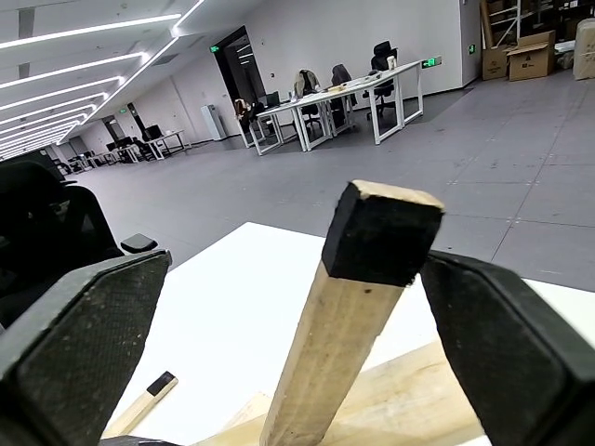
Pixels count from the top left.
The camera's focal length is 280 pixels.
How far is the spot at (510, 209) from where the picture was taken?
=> 165.8 cm
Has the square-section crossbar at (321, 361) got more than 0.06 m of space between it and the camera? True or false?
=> true
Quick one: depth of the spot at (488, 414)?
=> 6.8 cm
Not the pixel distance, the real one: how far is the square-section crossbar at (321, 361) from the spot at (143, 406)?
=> 36.2 cm
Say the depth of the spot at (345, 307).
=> 9.2 cm
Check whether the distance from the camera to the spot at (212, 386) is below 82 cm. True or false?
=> true
